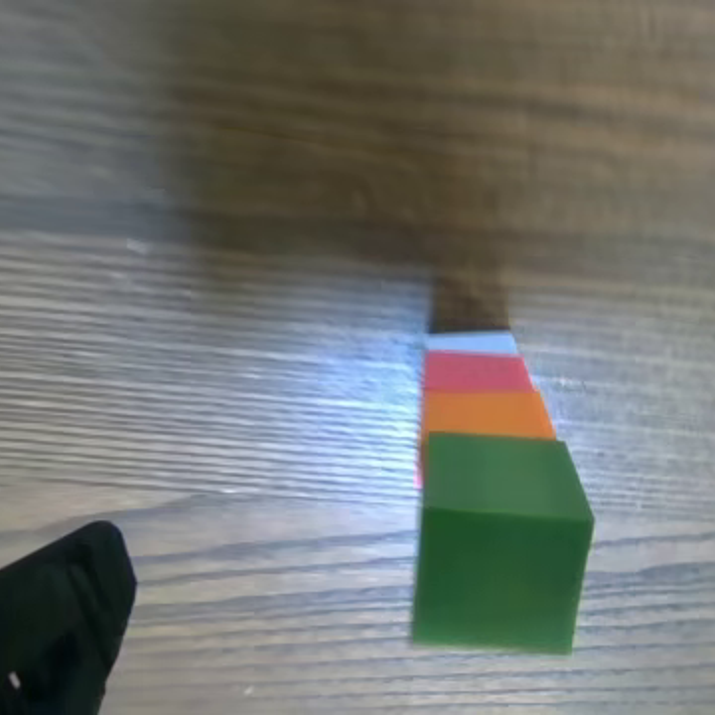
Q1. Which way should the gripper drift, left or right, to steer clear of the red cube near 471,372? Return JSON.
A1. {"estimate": "left"}

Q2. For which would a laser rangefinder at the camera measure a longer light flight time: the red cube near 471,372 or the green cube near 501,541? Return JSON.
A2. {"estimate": "the red cube"}

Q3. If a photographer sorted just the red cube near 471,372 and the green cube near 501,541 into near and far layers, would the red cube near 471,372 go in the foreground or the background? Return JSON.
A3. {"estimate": "the background"}

